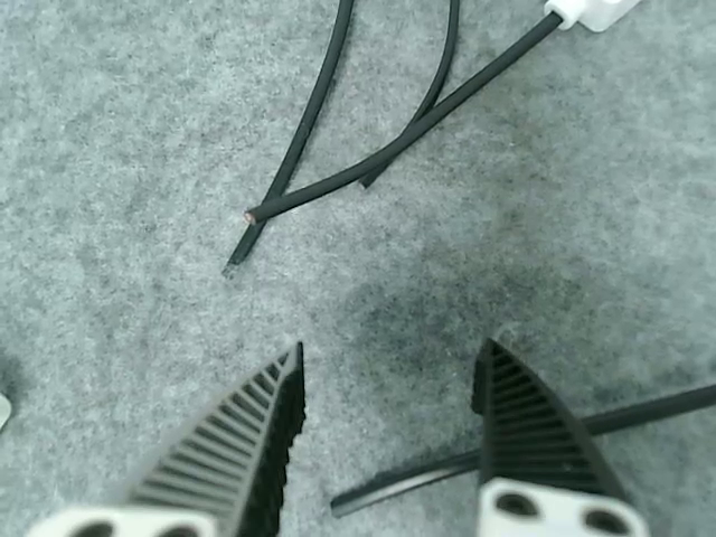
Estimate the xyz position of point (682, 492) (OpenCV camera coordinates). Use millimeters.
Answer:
(86, 58, 130)

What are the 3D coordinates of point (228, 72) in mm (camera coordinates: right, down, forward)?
(-35, -58, 153)

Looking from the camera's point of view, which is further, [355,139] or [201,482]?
[355,139]

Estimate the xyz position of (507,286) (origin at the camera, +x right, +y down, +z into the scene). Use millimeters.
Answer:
(43, 6, 136)

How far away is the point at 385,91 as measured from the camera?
147 millimetres

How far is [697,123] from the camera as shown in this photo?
13.9cm

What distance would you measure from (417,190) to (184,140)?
0.233ft

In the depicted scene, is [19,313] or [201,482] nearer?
[201,482]

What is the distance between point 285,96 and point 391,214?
4.7 cm

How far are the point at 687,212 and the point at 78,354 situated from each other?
0.570 ft

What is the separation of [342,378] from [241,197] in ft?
0.195

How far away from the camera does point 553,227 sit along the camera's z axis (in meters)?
0.137

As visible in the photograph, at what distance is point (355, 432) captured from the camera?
0.136 metres

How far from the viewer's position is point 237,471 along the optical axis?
7.9 cm

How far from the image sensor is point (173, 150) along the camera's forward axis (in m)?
0.151

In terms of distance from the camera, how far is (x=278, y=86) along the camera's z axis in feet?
0.494

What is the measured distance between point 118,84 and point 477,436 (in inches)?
5.74

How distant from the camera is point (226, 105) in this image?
0.497 ft

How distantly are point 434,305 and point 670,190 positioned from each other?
7.1 centimetres

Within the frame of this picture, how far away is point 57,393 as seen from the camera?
0.480 feet
